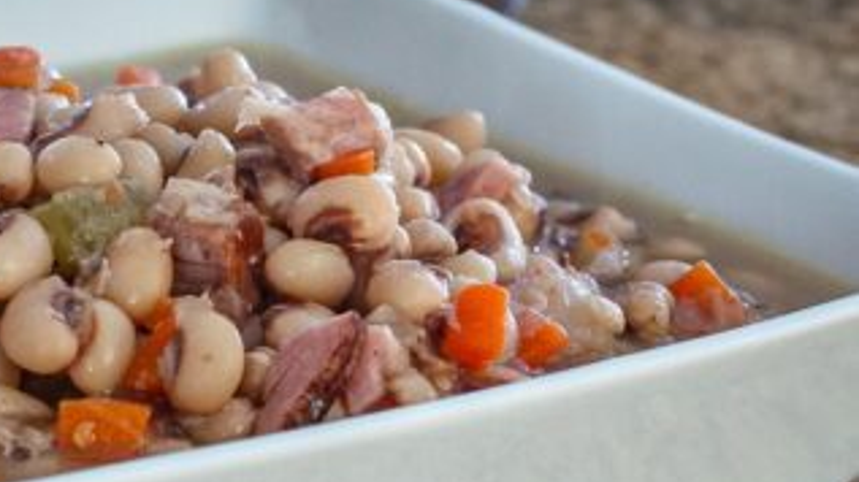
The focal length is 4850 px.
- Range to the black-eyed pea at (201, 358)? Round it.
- 54 centimetres.
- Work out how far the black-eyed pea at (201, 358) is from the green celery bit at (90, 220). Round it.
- 3 centimetres.
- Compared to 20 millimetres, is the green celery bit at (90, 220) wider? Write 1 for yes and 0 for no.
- 0
